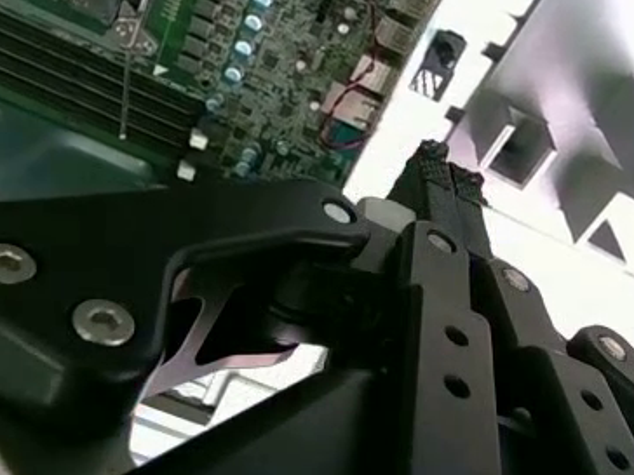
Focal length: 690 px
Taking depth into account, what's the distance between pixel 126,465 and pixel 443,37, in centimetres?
14.8 centimetres
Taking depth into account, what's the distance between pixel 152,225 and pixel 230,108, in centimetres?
28.4 centimetres
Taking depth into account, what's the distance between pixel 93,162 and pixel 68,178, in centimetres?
2.2 centimetres
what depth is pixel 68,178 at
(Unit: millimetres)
359 millimetres
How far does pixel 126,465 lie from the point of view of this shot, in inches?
2.9 inches
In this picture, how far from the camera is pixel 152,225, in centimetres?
9.3 centimetres
